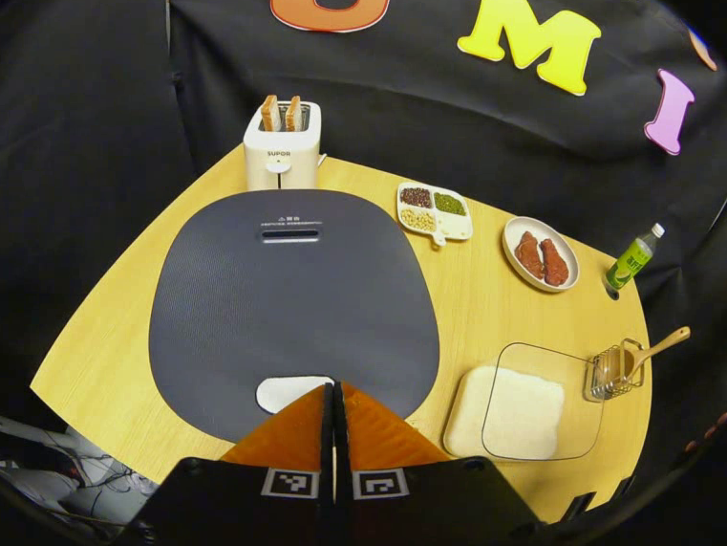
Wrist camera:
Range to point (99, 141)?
460 millimetres
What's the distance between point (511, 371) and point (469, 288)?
164 millimetres
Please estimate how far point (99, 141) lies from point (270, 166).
537 millimetres
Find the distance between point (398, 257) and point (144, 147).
792 millimetres
